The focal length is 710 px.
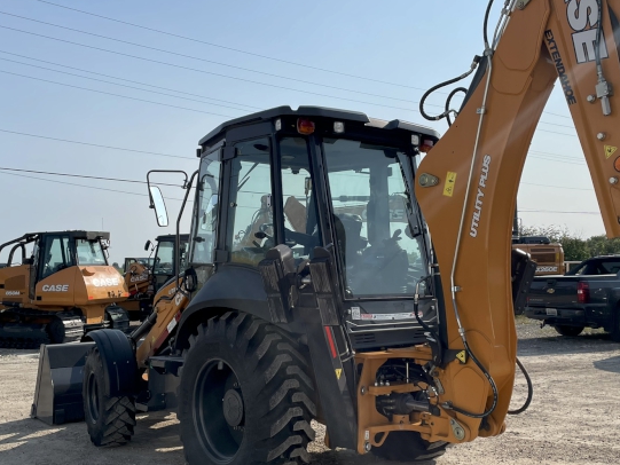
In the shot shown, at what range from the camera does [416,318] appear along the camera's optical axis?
4.77 m

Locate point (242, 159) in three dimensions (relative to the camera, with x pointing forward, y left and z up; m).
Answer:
(5.33, 0.50, 0.54)

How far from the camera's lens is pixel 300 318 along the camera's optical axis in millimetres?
4483

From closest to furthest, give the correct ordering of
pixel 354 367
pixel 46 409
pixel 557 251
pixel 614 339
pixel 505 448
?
1. pixel 354 367
2. pixel 505 448
3. pixel 46 409
4. pixel 614 339
5. pixel 557 251

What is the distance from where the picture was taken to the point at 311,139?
493 cm

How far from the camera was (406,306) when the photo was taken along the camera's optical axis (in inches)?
194

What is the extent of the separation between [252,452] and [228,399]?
1.58 ft

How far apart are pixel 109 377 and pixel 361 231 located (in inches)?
111

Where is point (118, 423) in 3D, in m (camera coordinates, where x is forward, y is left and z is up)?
(6.35, 1.72, -1.72)

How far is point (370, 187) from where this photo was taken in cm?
516

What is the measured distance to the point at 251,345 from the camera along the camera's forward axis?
4.61 m

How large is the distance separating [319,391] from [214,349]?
34.4 inches

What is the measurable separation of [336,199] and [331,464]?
2.30 meters

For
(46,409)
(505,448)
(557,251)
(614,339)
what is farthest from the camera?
(557,251)

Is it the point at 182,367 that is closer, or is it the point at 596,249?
the point at 182,367

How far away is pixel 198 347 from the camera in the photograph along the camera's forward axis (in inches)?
198

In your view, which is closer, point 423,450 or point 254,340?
point 254,340

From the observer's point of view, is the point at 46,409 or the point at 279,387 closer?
the point at 279,387

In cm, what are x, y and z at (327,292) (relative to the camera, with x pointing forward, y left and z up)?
(430, -10, -36)

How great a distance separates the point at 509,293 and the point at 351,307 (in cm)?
102

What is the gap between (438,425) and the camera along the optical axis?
444 centimetres

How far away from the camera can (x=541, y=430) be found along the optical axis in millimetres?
6886

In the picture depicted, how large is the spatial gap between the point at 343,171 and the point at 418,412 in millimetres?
1725
